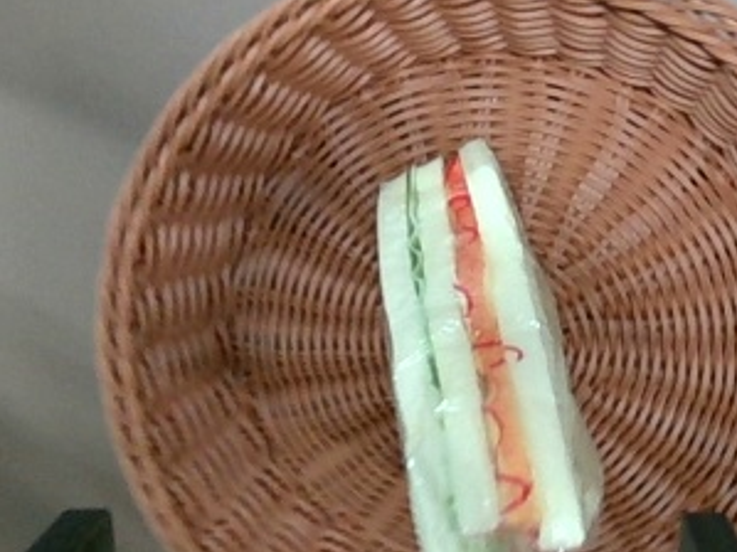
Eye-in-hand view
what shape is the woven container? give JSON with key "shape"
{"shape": "round"}
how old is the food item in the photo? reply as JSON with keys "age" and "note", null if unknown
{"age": null, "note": "can't tell age from a photo"}
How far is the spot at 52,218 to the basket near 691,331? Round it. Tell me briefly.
About 11 inches, straight-line.
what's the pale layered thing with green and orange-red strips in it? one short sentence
It's a sandwich in clear plastic wrap.
